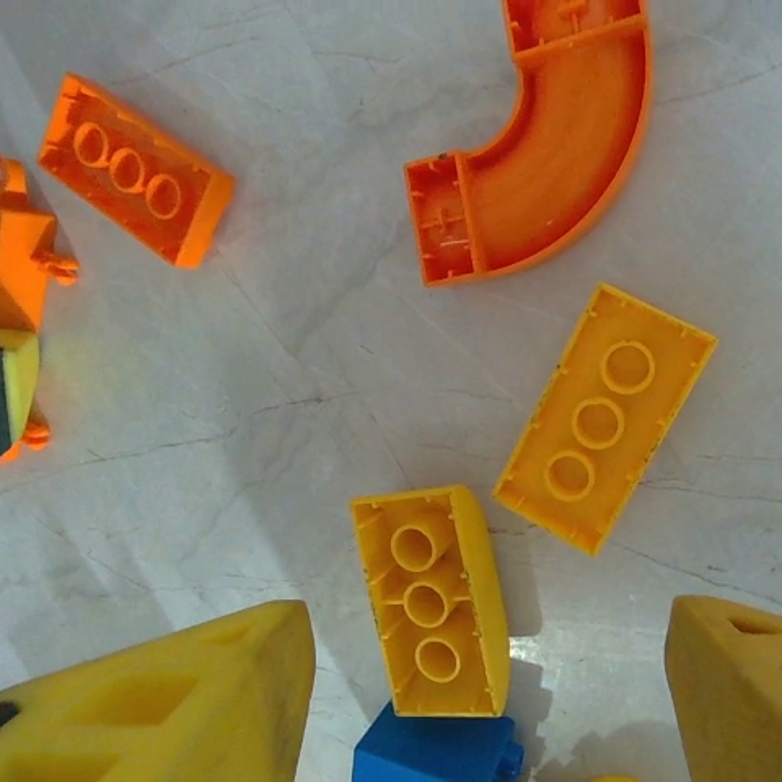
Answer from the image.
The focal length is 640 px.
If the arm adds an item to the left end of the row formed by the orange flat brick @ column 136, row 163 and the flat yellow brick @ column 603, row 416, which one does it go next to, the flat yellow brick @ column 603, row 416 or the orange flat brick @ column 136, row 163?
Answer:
the orange flat brick
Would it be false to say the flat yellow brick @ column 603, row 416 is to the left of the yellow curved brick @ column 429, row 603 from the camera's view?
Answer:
yes
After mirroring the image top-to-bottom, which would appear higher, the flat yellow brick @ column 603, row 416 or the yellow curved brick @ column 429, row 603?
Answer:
the yellow curved brick
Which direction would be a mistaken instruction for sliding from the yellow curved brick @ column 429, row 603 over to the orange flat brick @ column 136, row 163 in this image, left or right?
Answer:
right
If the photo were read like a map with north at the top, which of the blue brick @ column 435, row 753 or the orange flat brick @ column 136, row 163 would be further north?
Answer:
the orange flat brick
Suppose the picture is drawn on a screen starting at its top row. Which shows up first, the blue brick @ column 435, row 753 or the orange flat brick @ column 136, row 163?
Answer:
the orange flat brick
